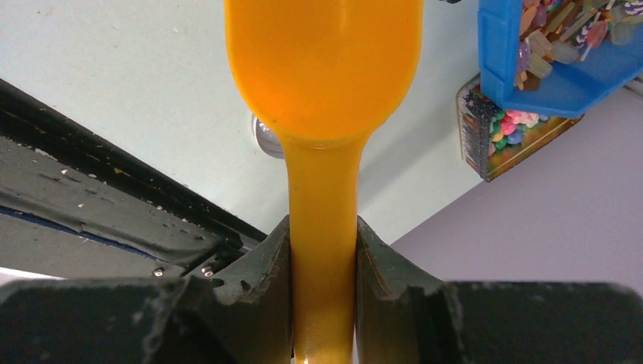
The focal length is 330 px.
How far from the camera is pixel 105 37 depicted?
19.7 cm

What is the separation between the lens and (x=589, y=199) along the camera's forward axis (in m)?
0.604

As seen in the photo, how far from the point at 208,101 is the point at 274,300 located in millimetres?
213

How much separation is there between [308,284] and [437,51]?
302 mm

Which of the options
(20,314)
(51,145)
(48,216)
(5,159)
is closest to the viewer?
(20,314)

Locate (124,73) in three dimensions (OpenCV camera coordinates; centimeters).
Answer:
(-13.4, -7.3, 21.7)

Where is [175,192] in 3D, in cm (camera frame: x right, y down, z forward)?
(-14.6, 1.0, 31.9)

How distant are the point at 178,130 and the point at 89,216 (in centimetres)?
11.2

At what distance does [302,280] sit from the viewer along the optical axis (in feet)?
0.361

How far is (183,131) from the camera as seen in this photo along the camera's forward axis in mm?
267

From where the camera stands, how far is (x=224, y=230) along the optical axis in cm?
38.2

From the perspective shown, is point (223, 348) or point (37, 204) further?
point (37, 204)

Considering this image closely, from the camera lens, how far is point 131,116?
0.784 ft

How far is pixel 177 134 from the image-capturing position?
0.266 metres

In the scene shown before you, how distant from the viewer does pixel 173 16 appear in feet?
0.674

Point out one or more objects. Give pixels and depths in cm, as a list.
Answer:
- orange scoop (323, 61): 9.2 cm

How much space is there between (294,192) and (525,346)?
3.23 inches

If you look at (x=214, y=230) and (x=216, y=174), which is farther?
(x=214, y=230)
